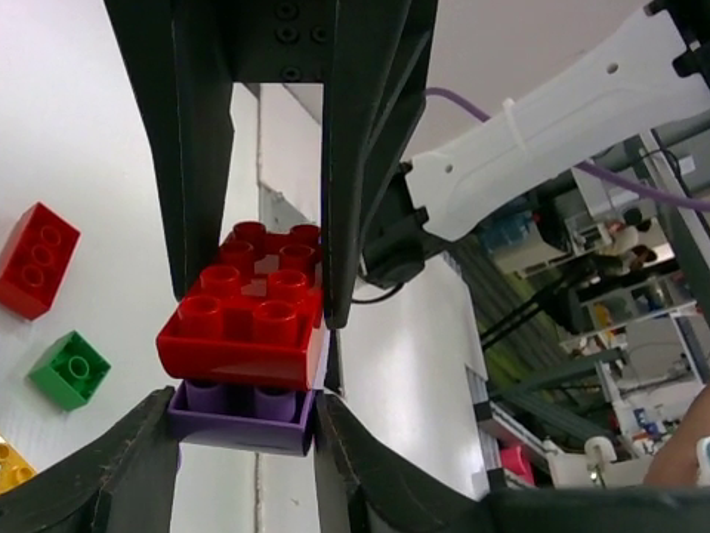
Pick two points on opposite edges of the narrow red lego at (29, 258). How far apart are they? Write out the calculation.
Actual size ≈ 3.5 cm
Endpoints: (6, 247), (63, 275)
Size in the image = √((63 - 6)² + (275 - 247)²) = 64 px
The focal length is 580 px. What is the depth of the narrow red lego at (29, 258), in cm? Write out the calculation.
Depth = focal length × actual size / size in the image = 580 × 3.5 / 64 = 31.7 cm
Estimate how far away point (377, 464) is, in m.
0.094
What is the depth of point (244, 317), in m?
0.128
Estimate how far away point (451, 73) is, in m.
0.719
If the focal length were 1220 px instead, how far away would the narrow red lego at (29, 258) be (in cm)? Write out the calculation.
Depth = focal length × actual size / size in the image = 1220 × 3.5 / 64 = 66.7 cm
